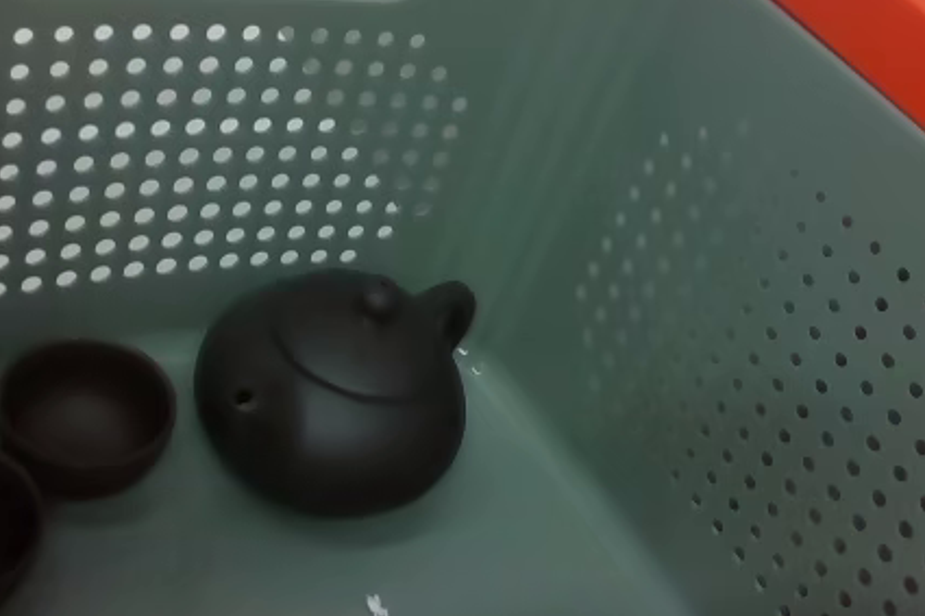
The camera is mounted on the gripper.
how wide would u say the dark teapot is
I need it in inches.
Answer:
approx. 3.1 inches
